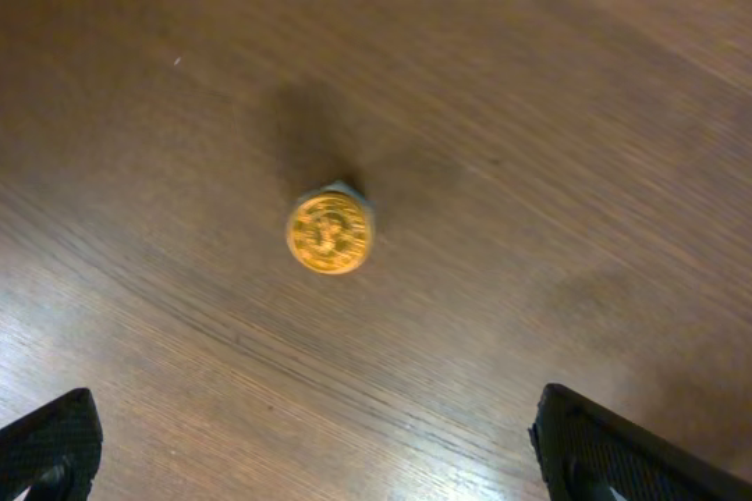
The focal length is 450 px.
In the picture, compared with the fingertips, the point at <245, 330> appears higher.
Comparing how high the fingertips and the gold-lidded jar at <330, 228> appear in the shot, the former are lower.
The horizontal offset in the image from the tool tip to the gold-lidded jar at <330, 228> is 0.5 centimetres to the right.
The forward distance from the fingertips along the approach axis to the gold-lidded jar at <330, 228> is 13.3 centimetres.
